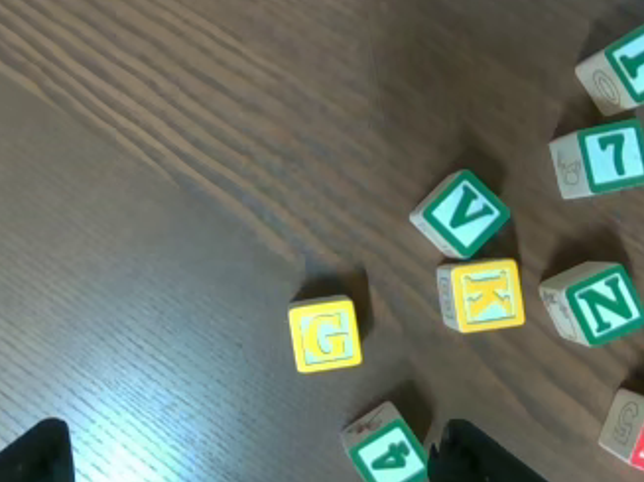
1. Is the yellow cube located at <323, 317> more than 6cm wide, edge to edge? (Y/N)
N
